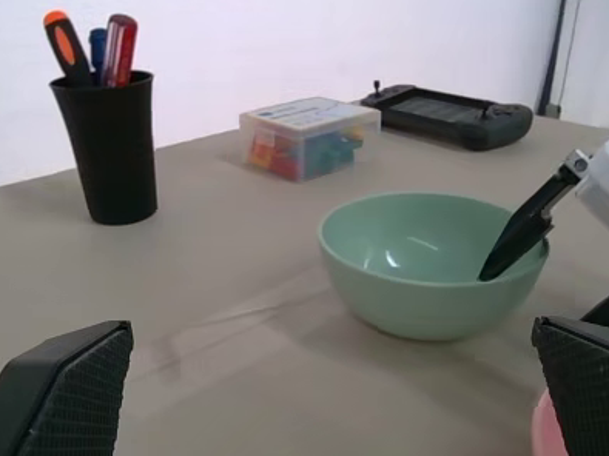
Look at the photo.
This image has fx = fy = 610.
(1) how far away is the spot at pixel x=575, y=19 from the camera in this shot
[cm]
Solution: 139.3 centimeters
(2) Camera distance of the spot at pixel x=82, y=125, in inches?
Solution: 19.6 inches
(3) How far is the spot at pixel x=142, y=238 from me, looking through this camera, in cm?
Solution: 50.7 centimeters
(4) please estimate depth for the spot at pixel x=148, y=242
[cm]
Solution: 50.0 centimeters
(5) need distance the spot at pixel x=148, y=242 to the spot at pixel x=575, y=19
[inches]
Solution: 48.8 inches
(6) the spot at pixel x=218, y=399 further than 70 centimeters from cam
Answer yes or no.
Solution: no
